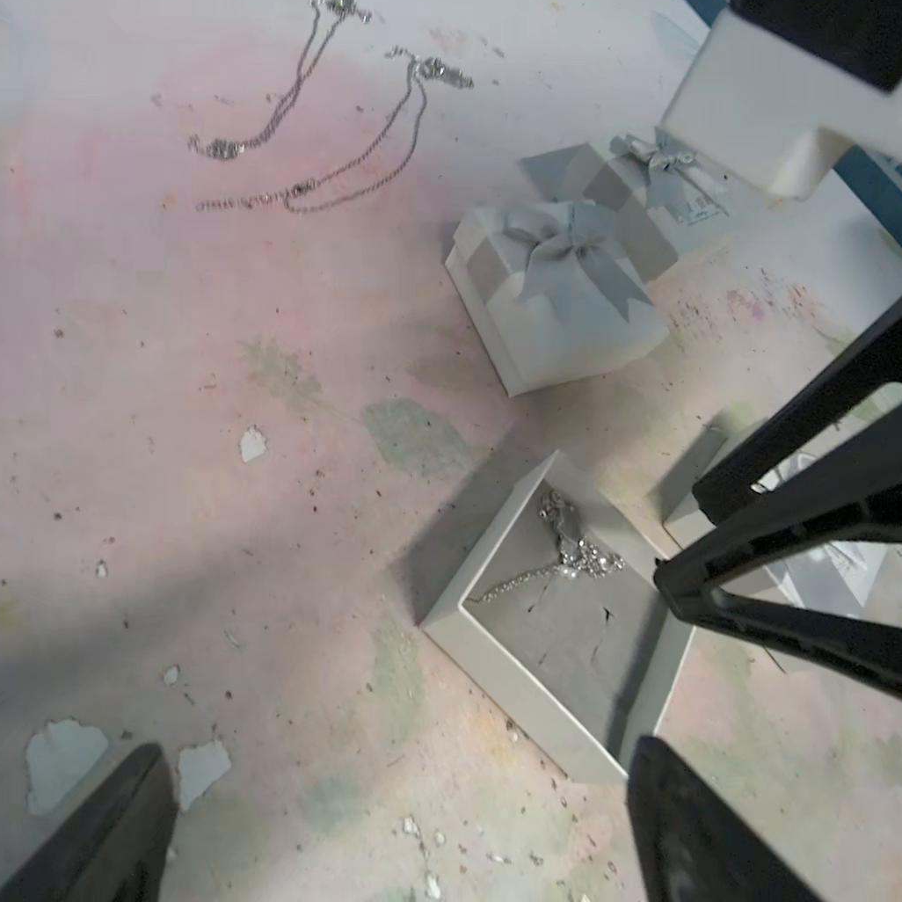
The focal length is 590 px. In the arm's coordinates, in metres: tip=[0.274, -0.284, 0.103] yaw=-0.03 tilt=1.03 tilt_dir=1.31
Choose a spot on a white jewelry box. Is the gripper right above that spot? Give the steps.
White jewelry box: at (589, 701)
Spot straight below the gripper: (285, 760)
Gap right in the picture ≈ 0.100 m
Gap up in the picture ≈ 0.016 m
Picture right, in the arm's axes = (cos(yaw), sin(yaw)) = (cos(-0.03), sin(-0.03)) = (1.000, -0.030)
Picture up, in the arm's axes = (-sin(yaw), cos(yaw)) = (0.030, 1.000)
Move = gap right × picture right + gap up × picture up = 0.100 × (1.000, -0.030) + 0.016 × (0.030, 1.000) = (0.100, 0.013) m
Target = tip + move = (0.274, -0.284) + (0.100, 0.013) = (0.374, -0.271) m
Distance to move = √(0.100² + 0.013²) = 0.101 m
Lined up (within 0.02 m)? 0.101 ≥ 0.02, so no
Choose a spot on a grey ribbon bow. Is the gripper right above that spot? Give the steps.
Grey ribbon bow: at (560, 244)
Spot straight below the gripper: (285, 760)
Gap right in the picture ≈ 0.089 m
Gap up in the picture ≈ 0.174 m
Picture right, in the arm's axes = (cos(yaw), sin(yaw)) = (cos(-0.03), sin(-0.03)) = (1.000, -0.030)
Picture up, in the arm's axes = (-sin(yaw), cos(yaw)) = (0.030, 1.000)
Move = gap right × picture right + gap up × picture up = 0.089 × (1.000, -0.030) + 0.174 × (0.030, 1.000) = (0.094, 0.171) m
Target = tip + move = (0.274, -0.284) + (0.094, 0.171) = (0.368, -0.113) m
Distance to move = √(0.094² + 0.171²) = 0.195 m
Lined up (within 0.02 m)? 0.195 ≥ 0.02, so no
